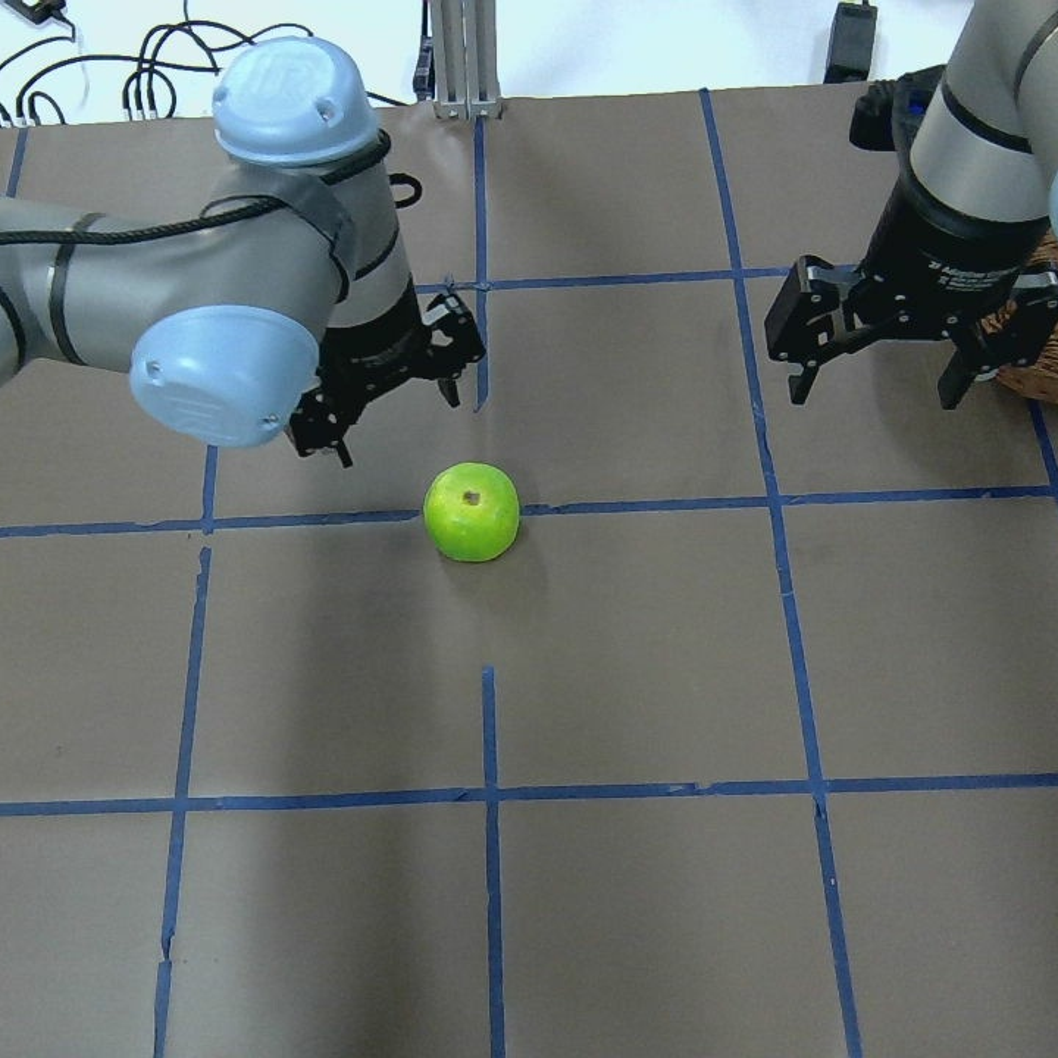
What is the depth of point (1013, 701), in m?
0.796
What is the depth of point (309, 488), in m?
0.901
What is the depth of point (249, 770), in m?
0.803
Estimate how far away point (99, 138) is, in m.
1.090
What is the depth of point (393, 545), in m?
0.873
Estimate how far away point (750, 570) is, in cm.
84.8
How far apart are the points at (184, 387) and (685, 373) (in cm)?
58.2
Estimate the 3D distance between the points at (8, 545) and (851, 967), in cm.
75.5
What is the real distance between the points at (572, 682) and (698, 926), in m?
0.200
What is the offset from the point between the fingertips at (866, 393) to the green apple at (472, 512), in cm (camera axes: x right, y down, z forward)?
-24.4, 7.1, 17.2
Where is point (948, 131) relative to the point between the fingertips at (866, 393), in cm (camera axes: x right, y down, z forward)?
-3.7, -9.1, -18.7
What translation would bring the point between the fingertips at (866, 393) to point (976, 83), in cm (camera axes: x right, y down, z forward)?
-3.7, -10.2, -21.0
